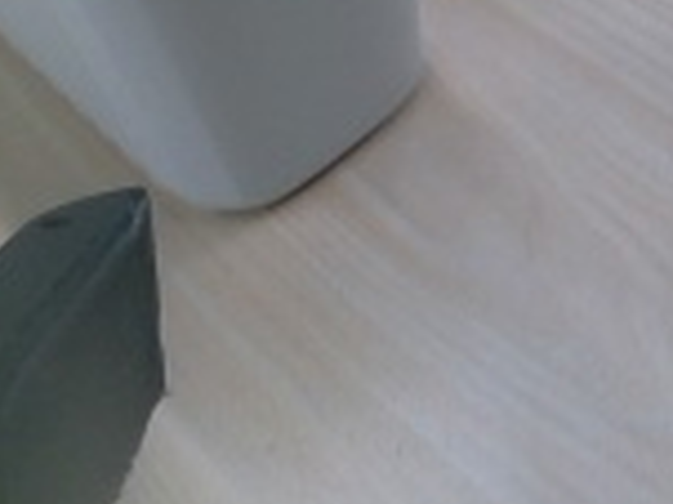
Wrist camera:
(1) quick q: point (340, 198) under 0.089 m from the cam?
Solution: Nope
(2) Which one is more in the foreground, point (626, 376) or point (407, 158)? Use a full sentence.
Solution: Of point (626, 376) and point (407, 158), the camera is closer to point (626, 376).
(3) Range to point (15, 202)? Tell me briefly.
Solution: The photo places point (15, 202) at a depth of 0.240 m.
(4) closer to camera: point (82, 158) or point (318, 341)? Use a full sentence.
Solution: Comparing how far point (82, 158) and point (318, 341) are from the camera, the nearer is point (318, 341).
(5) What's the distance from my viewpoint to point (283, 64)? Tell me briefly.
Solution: The depth at point (283, 64) is 0.189 m.
